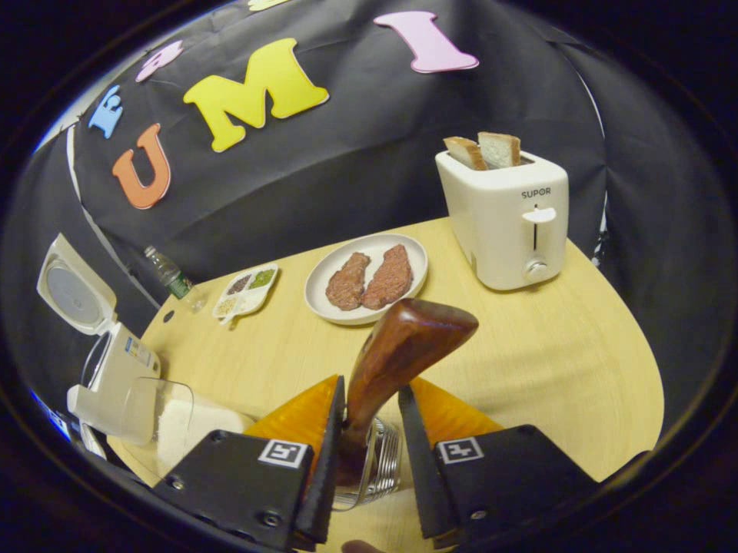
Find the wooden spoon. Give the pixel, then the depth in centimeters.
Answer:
[400,345], 7.6 centimeters

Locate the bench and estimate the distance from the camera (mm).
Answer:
(561, 345), 192 mm

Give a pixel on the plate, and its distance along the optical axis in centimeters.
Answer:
[315,288], 40.7 centimeters

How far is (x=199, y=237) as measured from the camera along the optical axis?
2.149 ft

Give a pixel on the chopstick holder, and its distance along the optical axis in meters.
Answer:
[383, 461], 0.124 meters

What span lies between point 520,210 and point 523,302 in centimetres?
12.9

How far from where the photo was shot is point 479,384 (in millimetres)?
203

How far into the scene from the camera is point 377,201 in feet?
1.965

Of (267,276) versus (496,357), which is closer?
(496,357)

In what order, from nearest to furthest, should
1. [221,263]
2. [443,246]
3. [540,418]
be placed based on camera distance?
1. [540,418]
2. [443,246]
3. [221,263]

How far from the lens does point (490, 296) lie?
0.941 feet

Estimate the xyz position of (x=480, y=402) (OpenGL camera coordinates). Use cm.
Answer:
(10.6, -13.3, -18.6)

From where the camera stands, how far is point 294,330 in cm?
36.1

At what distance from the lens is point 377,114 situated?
0.453 m

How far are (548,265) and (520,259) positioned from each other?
0.043 m

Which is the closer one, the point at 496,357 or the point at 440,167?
the point at 496,357

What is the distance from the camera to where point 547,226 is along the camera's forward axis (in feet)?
0.652

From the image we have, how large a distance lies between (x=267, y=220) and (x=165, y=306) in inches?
21.36

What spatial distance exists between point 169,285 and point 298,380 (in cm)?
45.5

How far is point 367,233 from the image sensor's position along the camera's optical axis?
65.7 centimetres

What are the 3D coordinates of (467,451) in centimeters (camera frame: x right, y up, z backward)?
(3.3, -6.4, -5.6)

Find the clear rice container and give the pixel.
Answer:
(177, 422)
